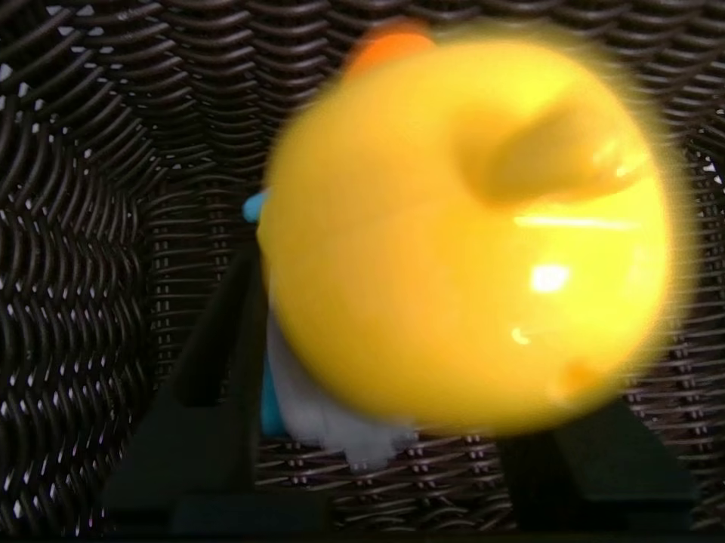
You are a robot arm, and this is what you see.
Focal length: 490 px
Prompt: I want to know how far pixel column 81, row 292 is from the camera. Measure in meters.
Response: Approx. 0.135 m.

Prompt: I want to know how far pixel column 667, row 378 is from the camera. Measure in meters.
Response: Approx. 0.198 m.

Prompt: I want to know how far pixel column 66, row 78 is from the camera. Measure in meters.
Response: Approx. 0.118 m.

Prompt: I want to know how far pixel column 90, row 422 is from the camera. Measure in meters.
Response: Approx. 0.132 m.

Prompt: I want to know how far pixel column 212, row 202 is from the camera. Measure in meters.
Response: Approx. 0.179 m.

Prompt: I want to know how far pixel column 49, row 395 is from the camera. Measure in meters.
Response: Approx. 0.118 m.

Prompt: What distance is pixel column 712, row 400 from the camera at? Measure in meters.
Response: Approx. 0.199 m.

